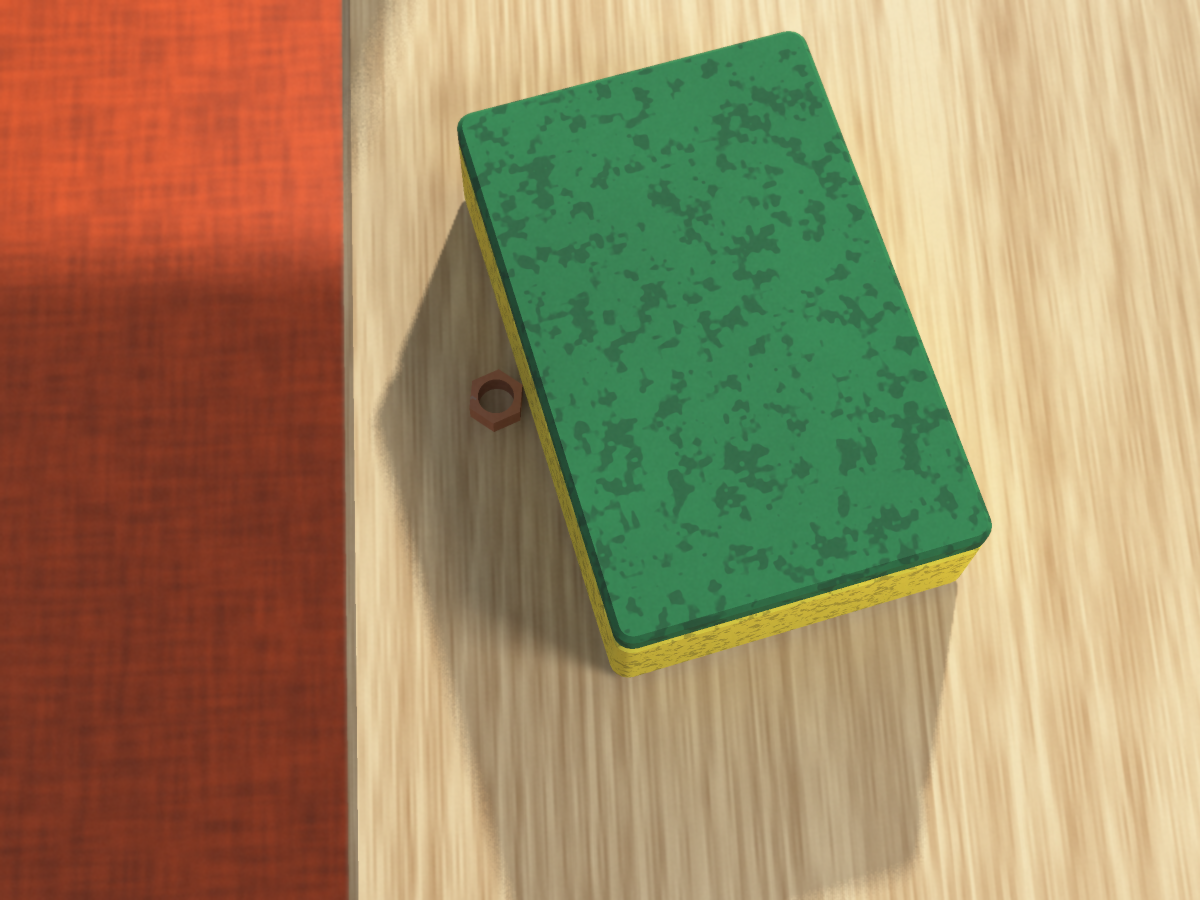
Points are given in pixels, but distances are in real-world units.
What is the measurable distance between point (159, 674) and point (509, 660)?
2.434ft

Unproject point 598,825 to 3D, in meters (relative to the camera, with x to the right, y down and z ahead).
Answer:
(0.000, 0.067, 0.347)

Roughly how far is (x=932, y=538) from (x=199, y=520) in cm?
80.5

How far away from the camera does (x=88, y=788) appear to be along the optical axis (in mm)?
1037

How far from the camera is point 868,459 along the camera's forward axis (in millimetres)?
339

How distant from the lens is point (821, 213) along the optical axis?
1.163 feet

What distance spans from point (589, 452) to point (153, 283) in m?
0.844

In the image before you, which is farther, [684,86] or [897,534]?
[684,86]

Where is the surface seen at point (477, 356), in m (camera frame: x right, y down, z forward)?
(-0.024, -0.018, 0.376)

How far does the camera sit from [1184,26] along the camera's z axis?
15.87 inches

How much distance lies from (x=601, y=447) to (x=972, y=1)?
0.452 feet

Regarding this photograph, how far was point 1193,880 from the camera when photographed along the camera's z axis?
1.132 feet

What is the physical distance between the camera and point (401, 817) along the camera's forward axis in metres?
0.346

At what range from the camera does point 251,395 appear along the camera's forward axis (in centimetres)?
111.3

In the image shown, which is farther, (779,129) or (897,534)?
(779,129)

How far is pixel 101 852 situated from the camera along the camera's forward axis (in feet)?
3.367

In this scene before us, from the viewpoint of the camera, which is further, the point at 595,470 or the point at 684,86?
the point at 684,86
